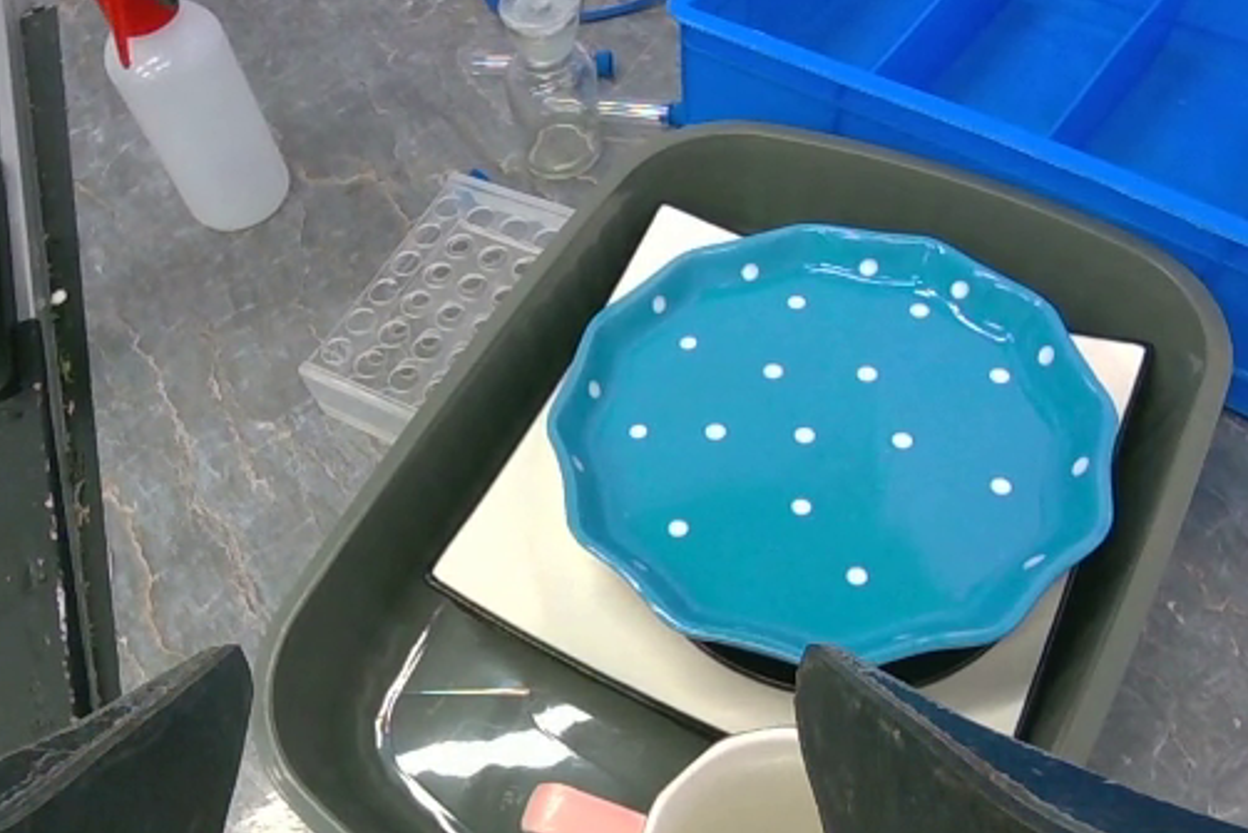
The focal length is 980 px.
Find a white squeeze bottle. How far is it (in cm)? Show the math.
Position in the image: (175, 70)
Endpoints: (130, 107), (235, 55)
Apparent size = √((235 − 130)² + (107 − 55)²) = 117 px
True size ≈ 5.7 cm
Depth = focal length × true size / apparent size = 980 × 5.7 / 117 = 47.7 cm
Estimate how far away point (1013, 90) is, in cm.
48.7
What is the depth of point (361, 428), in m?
0.460
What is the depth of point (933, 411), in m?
0.362
